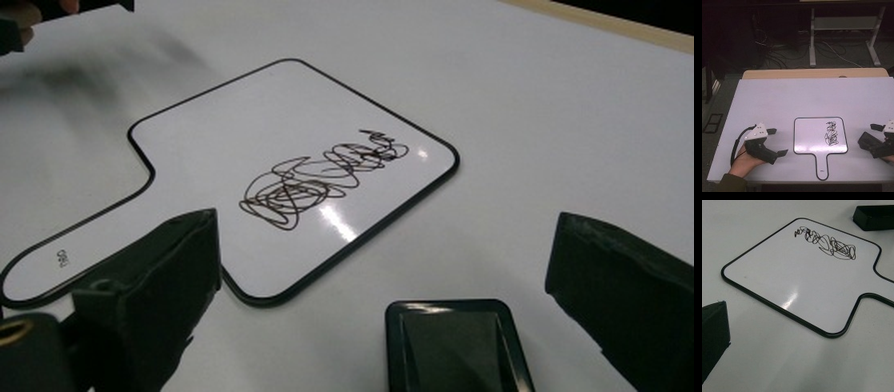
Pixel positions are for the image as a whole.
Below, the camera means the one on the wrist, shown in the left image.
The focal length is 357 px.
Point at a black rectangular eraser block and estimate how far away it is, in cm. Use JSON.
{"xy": [459, 346], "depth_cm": 12.9}
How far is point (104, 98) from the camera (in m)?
0.32
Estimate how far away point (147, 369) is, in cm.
6.1
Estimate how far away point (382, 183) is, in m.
0.22
